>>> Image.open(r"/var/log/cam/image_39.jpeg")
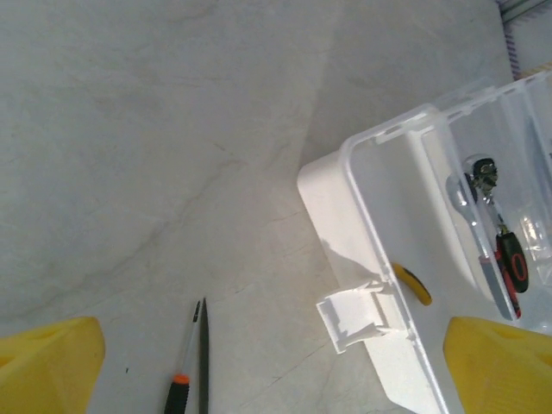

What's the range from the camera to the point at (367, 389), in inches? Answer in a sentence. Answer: The estimated depth of the point at (367, 389) from the camera is 12.7 inches.
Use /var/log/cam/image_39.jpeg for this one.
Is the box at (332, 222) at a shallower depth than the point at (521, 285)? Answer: yes
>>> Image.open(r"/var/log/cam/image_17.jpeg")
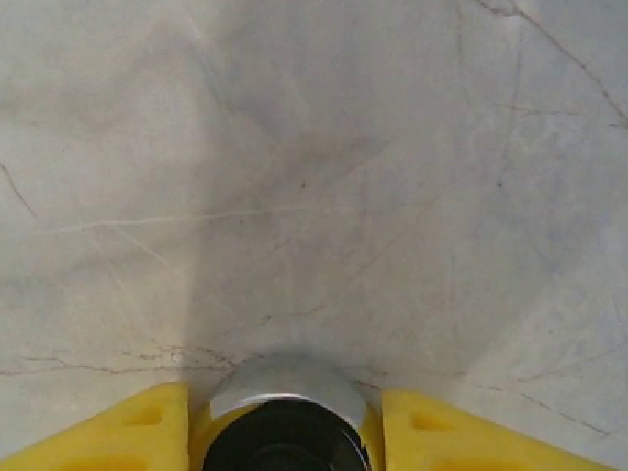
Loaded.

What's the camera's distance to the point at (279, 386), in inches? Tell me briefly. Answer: The depth of the point at (279, 386) is 3.4 inches.
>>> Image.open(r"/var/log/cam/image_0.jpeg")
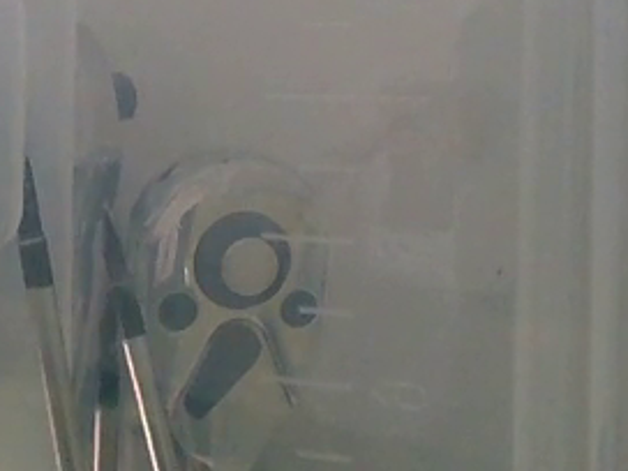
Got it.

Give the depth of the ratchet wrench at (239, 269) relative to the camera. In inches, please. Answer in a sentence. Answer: Seen from the camera, the ratchet wrench at (239, 269) lies at a depth of 6.7 inches.
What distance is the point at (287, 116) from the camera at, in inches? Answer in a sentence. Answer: The point at (287, 116) lies at roughly 7.2 inches from the camera.
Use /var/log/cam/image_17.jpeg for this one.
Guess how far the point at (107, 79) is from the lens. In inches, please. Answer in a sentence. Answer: From the lens, the point at (107, 79) is about 3.3 inches away.
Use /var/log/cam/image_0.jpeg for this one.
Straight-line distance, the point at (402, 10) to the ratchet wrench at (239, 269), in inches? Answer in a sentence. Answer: The estimated distance from the ratchet wrench at (239, 269) to the point at (402, 10) is 2.4 inches.
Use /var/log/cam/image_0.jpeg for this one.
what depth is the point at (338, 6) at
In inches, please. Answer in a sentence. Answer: The distance between the camera and the point at (338, 6) comes out to 7.2 inches.
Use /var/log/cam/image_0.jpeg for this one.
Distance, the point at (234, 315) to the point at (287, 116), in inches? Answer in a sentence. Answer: Between the point at (234, 315) and the point at (287, 116), the distance is 1.6 inches.
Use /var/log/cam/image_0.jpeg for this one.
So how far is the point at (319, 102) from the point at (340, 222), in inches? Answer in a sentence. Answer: Going straight from the point at (319, 102) to the point at (340, 222) covers 1.0 inches.
